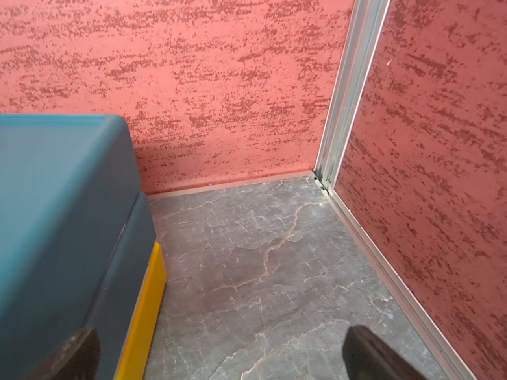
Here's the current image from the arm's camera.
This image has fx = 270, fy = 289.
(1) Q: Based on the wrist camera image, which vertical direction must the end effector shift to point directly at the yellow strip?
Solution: down
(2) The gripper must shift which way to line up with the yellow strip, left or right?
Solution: left
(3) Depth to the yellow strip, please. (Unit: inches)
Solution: 9.2
